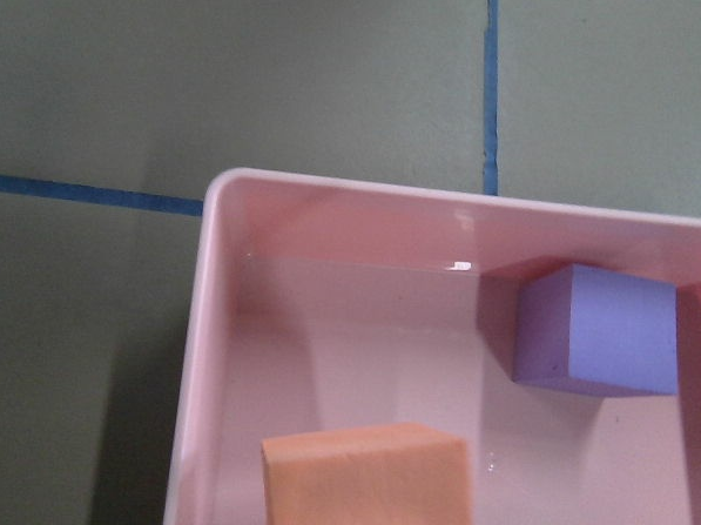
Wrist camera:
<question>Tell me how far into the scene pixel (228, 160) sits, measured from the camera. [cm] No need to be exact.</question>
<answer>34 centimetres</answer>
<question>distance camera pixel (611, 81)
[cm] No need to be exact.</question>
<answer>40 centimetres</answer>
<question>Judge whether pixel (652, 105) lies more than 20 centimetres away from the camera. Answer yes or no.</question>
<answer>yes</answer>
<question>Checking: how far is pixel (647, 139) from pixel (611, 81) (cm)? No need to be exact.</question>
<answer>5 centimetres</answer>
